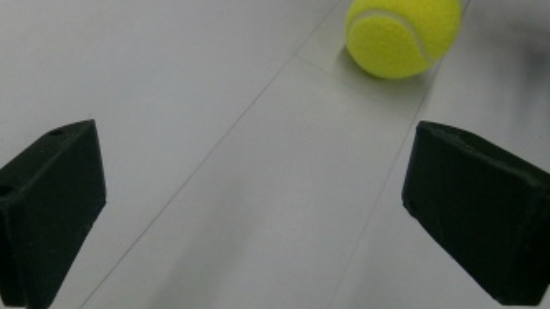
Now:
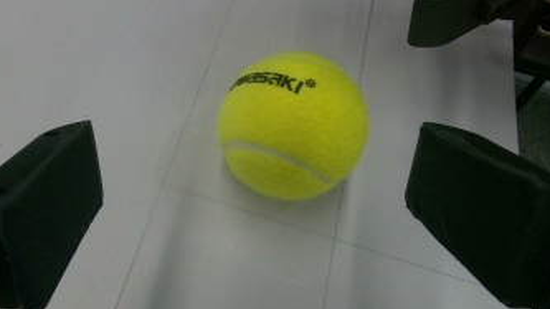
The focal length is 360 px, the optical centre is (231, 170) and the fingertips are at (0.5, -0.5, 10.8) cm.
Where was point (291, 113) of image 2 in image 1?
out of view
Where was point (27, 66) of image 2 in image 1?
out of view
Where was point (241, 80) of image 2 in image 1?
out of view
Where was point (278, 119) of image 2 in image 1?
out of view
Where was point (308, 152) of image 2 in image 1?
[415, 16]
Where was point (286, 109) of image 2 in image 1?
out of view
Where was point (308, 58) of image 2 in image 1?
out of view
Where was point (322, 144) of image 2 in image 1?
[427, 12]
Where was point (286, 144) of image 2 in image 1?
[401, 6]
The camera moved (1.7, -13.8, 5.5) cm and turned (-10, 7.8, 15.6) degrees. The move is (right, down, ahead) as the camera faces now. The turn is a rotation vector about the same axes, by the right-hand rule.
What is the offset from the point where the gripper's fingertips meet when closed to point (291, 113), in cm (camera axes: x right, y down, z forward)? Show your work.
In image 1: out of view, so can't triangulate
Depth: about 13.6 cm
Right of the camera = (x - centre x) * depth / focal length = (291 - 231) * 13.6 / 360 = 2.3 cm
Down from the camera = (y - centre y) * depth / focal length = (113 - 170) * 13.6 / 360 = -2.2 cm
From the fingertips = (right, down, depth) - fingertips = (2.3, -2.2, 13.6) - (0.5, -0.5, 10.8) = (1.8, -1.7, 2.8) cm
If I closed now, would that point be between the fingertips? no
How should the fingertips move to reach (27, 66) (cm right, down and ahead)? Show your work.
In image 1: out of view, so can't triangulate
Depth: about 19.8 cm
Right of the camera = (x - centre x) * depth / focal length = (27 - 231) * 19.8 / 360 = -11.2 cm
Down from the camera = (y - centre y) * depth / focal length = (66 - 170) * 19.8 / 360 = -5.7 cm
From the fingertips = (right, down, depth) - fingertips = (-11.2, -5.7, 19.8) - (0.5, -0.5, 10.8) = (-11.7, -5.2, 9.0) cm
If I closed now, would that point be between the fingertips? no
